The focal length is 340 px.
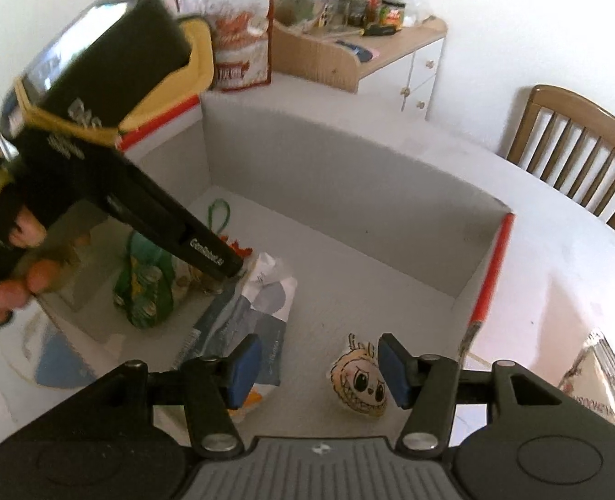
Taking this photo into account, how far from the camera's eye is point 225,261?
0.166 metres

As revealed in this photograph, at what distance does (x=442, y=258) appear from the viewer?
0.251 m

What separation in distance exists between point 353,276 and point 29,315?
314mm

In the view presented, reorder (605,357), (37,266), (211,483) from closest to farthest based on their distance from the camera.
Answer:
(211,483)
(37,266)
(605,357)

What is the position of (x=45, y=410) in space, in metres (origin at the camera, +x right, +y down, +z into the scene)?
(-0.215, 0.127, 0.195)

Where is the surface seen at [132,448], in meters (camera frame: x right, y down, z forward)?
(-0.033, 0.036, 0.049)

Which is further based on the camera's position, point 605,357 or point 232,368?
point 605,357

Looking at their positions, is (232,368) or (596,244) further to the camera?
(596,244)

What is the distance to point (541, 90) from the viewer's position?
662 mm

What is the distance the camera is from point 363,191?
258 millimetres

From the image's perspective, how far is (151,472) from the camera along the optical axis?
0.044 m

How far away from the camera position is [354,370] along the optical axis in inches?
7.63

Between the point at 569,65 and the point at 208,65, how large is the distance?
940mm

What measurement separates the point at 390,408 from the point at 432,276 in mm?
114

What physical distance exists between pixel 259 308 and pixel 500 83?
1.027m

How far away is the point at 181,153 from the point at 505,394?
0.302 metres

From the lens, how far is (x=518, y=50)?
2.377 ft

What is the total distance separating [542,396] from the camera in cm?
6.3

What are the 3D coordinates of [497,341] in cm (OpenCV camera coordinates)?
(15.8, 7.6, 24.8)

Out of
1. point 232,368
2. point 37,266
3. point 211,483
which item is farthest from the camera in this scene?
point 37,266

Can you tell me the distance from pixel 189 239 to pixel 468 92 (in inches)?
42.24

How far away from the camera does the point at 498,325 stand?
0.259 m
